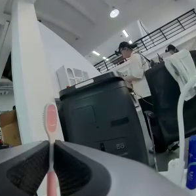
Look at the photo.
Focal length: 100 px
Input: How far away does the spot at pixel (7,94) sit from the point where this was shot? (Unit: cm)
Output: 278.7 centimeters
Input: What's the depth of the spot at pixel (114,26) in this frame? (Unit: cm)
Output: 541.8 centimeters
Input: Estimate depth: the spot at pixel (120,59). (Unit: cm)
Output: 622.7 centimeters
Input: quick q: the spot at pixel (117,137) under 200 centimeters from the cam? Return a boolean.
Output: true
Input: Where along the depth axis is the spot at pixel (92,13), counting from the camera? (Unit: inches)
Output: 176.3 inches
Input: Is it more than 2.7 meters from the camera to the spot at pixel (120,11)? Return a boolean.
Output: true
